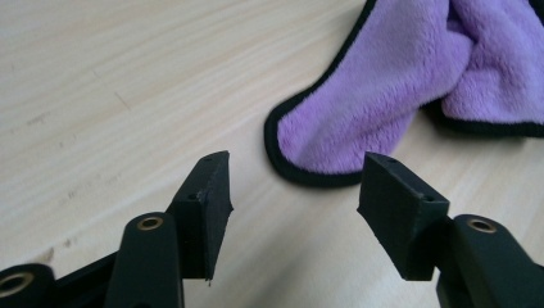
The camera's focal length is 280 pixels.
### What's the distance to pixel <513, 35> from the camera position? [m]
around 0.160 metres

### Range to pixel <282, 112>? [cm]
around 17.4 centimetres

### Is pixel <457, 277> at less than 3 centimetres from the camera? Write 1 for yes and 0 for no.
0

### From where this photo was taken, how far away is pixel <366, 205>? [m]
around 0.097 metres

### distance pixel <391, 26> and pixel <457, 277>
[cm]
around 16.6 centimetres

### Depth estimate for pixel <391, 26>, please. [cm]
around 18.1 centimetres

